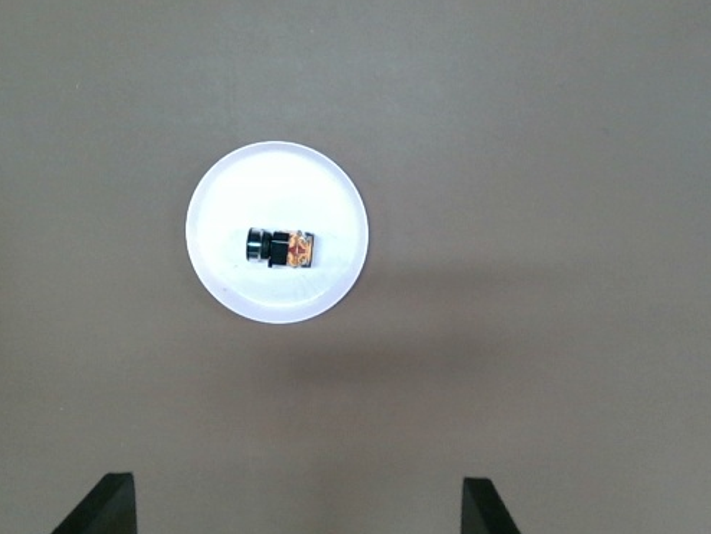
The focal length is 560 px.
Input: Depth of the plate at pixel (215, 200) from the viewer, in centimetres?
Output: 56.8 centimetres.
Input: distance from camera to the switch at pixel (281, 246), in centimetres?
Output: 56.5 centimetres.
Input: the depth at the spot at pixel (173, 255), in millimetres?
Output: 585 millimetres.
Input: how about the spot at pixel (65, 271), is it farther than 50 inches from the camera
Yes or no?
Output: No.
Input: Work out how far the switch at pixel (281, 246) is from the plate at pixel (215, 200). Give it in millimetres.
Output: 83 millimetres.
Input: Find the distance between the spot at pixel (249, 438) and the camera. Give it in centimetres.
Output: 62.1 centimetres.
